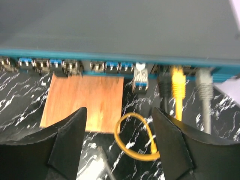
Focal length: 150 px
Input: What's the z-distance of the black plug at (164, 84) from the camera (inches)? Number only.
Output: 5.7
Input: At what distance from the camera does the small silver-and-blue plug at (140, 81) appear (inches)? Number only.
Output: 5.5
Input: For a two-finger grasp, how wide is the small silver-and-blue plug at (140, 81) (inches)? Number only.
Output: 0.6
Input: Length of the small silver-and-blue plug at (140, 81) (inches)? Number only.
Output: 1.2
